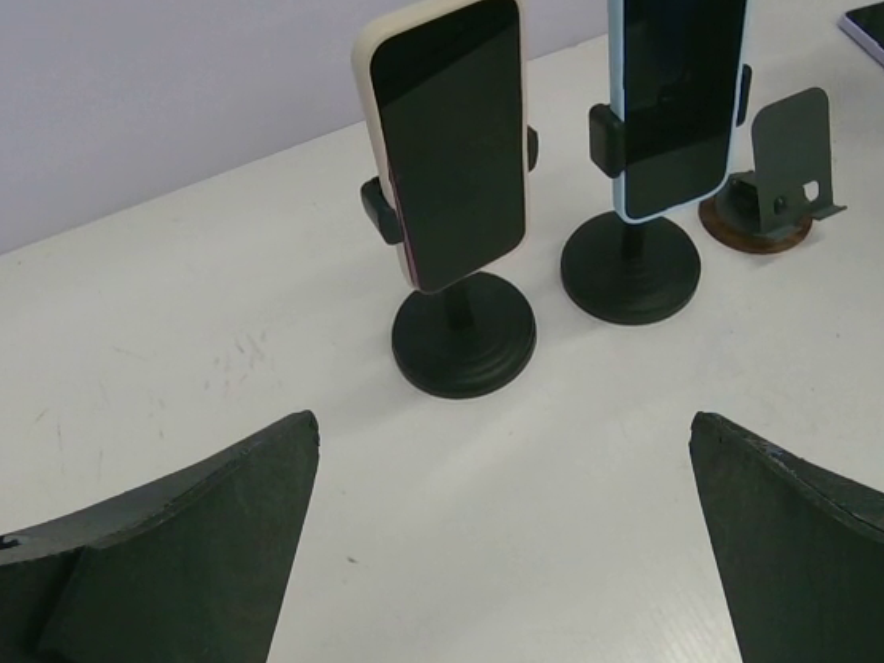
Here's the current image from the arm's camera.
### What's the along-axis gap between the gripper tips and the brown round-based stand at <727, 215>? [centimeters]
About 33.8 cm

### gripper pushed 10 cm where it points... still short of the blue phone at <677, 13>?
Yes

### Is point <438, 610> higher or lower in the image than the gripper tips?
Lower

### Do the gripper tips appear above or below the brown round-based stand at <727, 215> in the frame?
Below

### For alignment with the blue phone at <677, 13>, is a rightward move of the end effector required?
Yes

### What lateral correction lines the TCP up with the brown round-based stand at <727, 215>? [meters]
0.182 m right

